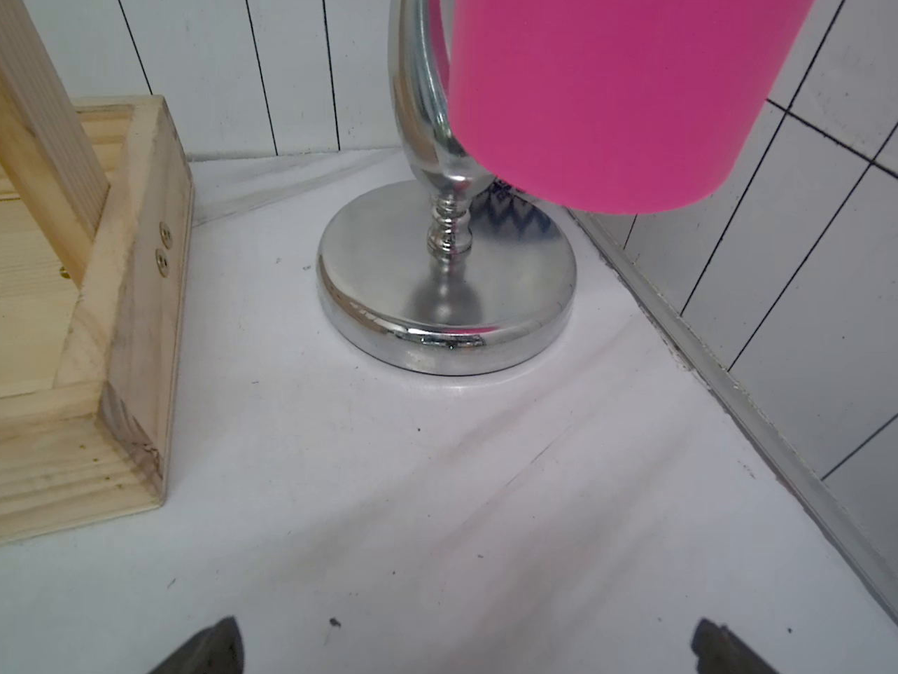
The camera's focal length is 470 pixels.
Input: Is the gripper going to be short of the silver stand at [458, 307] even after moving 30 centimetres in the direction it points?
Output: No
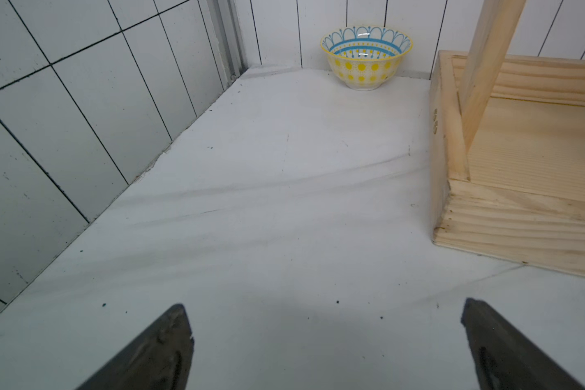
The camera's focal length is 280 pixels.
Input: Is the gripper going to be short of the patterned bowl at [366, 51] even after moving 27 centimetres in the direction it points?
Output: Yes
